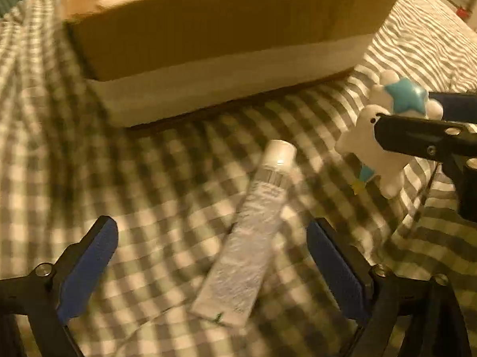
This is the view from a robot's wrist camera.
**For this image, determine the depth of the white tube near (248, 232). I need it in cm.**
13.3cm

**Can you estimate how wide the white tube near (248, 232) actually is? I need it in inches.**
1.1in

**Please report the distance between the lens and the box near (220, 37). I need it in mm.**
114mm

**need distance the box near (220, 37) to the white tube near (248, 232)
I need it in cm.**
10.7cm

